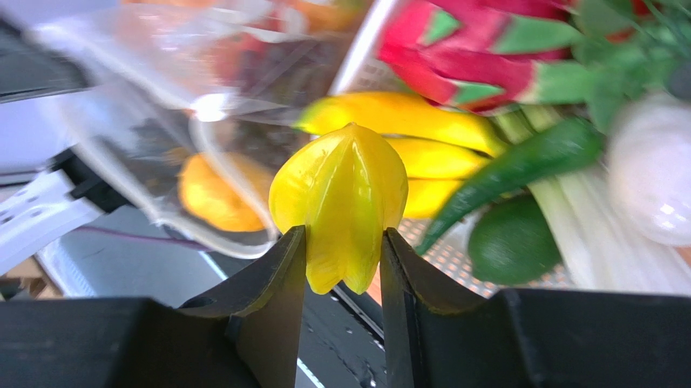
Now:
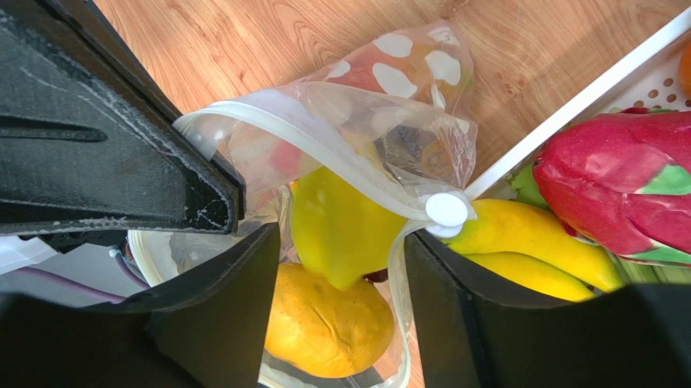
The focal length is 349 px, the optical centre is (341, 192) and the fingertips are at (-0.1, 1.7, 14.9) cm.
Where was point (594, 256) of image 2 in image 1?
[468, 121]
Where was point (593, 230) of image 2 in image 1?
[425, 91]
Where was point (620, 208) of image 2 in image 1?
[423, 62]
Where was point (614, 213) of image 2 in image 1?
[422, 68]
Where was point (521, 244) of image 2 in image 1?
[394, 125]
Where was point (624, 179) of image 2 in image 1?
[416, 36]
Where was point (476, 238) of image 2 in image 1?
[329, 119]
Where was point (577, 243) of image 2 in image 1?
[446, 113]
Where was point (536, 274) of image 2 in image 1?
[423, 150]
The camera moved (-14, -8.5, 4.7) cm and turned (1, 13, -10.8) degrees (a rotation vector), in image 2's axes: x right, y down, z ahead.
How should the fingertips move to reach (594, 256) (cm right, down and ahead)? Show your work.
Same point in image 1: (468, 121)
Lens distortion: small
With the camera's turn undone = (468, 121) rotated by (-1, -13, 10.8) degrees = (394, 147)
Parallax in x = 394 − 594 = -200 px
Pixels from centre = 394 − 341 = 53 px
Depth = (focal length × move right − pixels from centre × move ahead) / parallax = (349 × (-14) − 53 × 4.7) / (-200) = (-4886 − 249.1) / (-200) = -5135.1 / (-200) = 25.7 cm
Right of the camera ≈ 18.9 cm
Down from the camera ≈ 4.8 cm
From the fingertips = (right, down, depth) − fingertips = (18.9, 4.8, 25.7) − (-0.1, 1.7, 14.9) = (19.0, 3.1, 10.8) cm
Is that point where the fingertips would close? no
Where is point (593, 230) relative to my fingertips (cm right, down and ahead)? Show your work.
Same point in image 1: (425, 91)
Lens distortion: small
With the camera's turn undone = (425, 91) rotated by (-1, -13, 10.8) degrees = (361, 110)
Parallax in x = 361 − 593 = -232 px
Pixels from centre = 361 − 341 = 20 px
Depth = (focal length × move right − pixels from centre × move ahead) / parallax = (349 × (-14) − 20 × 4.7) / (-232) = (-4886 − 94) / (-232) = -4980 / (-232) = 21.5 cm
Right of the camera ≈ 15.8 cm
Down from the camera ≈ 2.4 cm
From the fingertips = (right, down, depth) − fingertips = (15.8, 2.4, 21.5) − (-0.1, 1.7, 14.9) = (15.9, 0.7, 6.6) cm
Is that point where the fingertips would close? no
